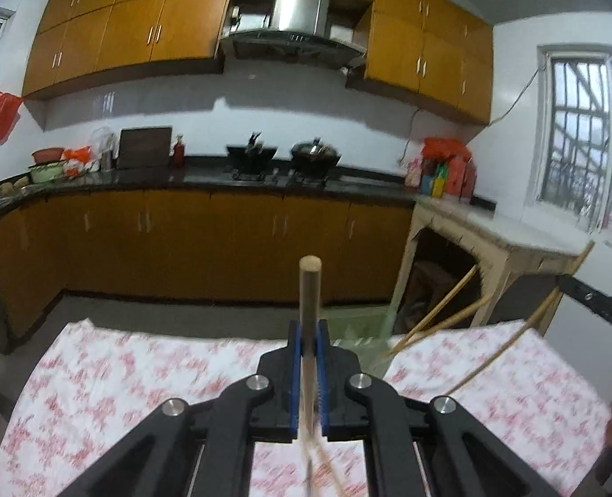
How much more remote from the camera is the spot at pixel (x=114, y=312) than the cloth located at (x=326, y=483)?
1.08 m
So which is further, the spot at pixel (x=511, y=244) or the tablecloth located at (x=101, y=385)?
the spot at pixel (x=511, y=244)
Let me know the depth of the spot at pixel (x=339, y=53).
1.35 m
